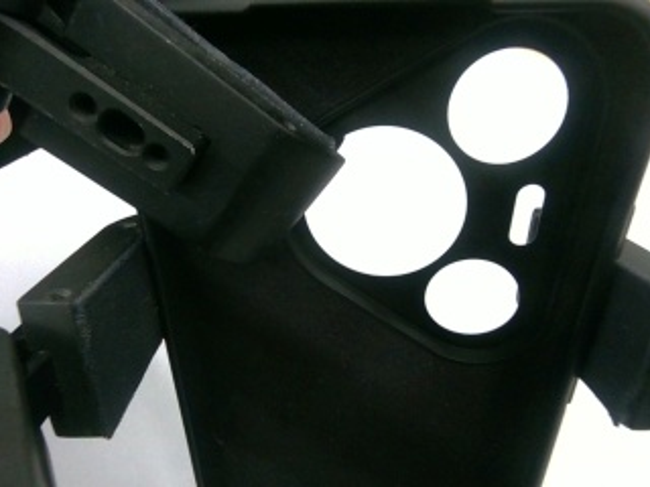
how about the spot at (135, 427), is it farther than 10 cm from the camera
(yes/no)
Yes.
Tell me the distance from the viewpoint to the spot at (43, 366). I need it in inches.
I'd say 2.7 in.
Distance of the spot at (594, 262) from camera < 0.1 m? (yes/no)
Yes.
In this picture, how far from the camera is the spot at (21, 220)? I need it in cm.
Estimated at 32.5 cm.
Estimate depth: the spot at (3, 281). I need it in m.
The depth is 0.290 m.
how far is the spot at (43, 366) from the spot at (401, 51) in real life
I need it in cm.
The distance is about 7.4 cm.
